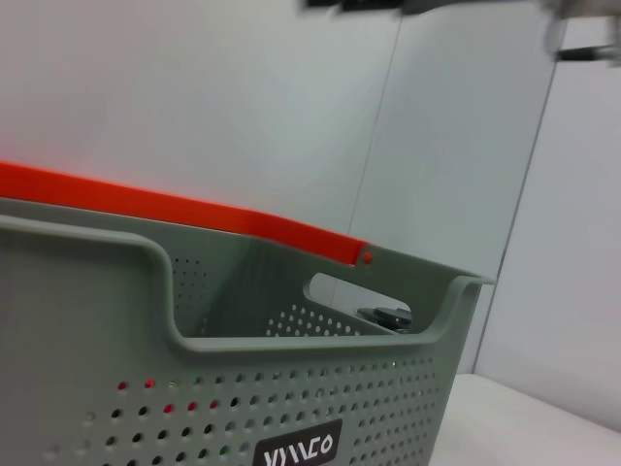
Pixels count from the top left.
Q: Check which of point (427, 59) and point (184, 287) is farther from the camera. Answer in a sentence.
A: Point (427, 59) is further.
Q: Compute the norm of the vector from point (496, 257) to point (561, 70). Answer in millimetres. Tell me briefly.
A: 305 mm
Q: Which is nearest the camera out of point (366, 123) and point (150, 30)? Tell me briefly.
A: Point (150, 30), by the look of it.
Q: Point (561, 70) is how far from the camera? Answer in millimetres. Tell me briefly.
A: About 920 mm.
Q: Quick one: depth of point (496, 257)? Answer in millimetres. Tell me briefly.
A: Roughly 939 mm.
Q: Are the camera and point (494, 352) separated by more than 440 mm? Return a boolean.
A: True
